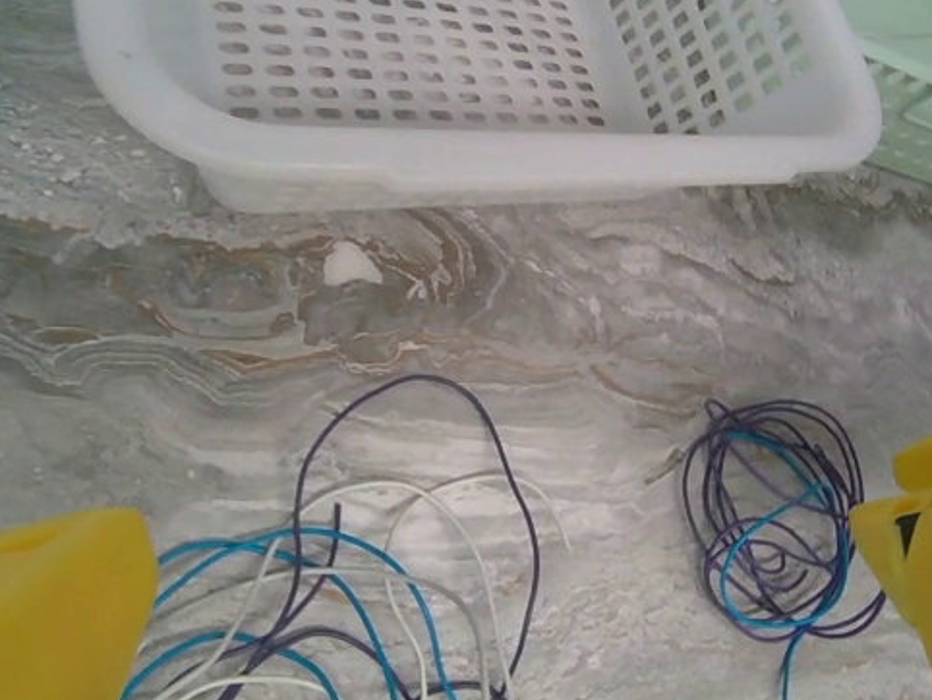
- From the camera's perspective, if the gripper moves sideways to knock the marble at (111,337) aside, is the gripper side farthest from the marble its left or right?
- right
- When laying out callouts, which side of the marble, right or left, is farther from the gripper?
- left
